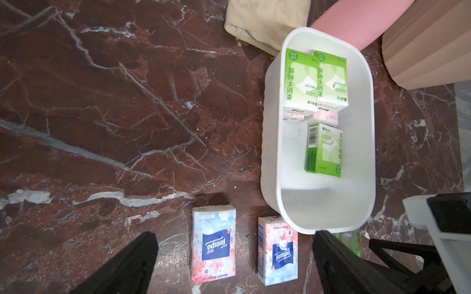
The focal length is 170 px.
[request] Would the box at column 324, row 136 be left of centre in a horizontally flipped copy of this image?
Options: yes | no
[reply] yes
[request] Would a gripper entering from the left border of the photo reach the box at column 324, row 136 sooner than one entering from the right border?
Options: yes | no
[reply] no
